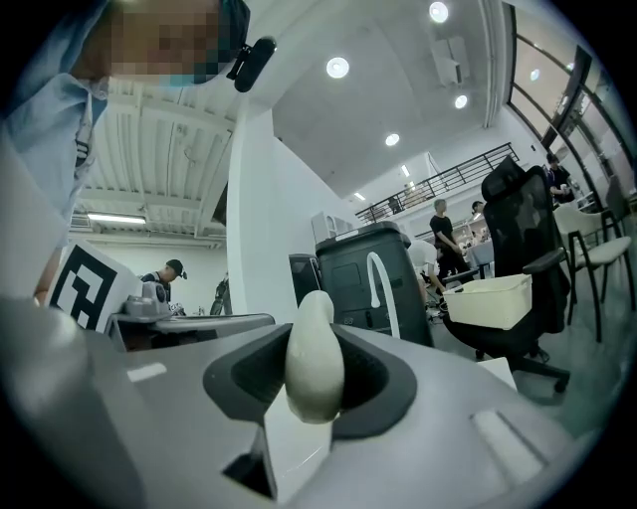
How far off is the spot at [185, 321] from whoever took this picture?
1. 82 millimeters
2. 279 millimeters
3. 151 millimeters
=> 1
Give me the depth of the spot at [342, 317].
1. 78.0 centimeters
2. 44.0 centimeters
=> 1
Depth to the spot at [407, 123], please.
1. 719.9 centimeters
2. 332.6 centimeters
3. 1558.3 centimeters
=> 2
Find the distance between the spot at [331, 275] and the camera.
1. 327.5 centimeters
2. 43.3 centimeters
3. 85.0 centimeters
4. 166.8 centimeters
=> 3
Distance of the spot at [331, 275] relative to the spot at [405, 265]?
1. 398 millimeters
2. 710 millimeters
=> 1
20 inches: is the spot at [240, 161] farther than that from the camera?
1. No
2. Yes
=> 2
